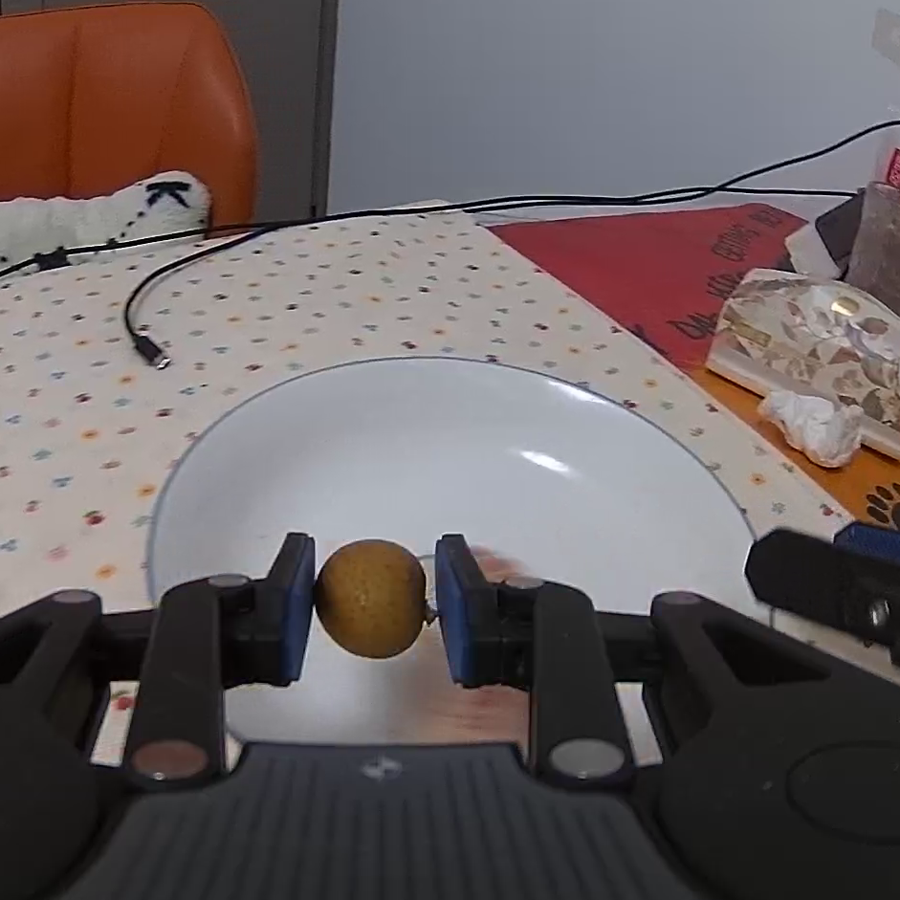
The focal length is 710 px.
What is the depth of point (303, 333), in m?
0.39
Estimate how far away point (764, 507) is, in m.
0.29
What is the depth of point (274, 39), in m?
1.58
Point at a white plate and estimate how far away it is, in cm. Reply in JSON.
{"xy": [405, 450], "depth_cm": 29.1}
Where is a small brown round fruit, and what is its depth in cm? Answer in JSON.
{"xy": [367, 596], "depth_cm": 13.9}
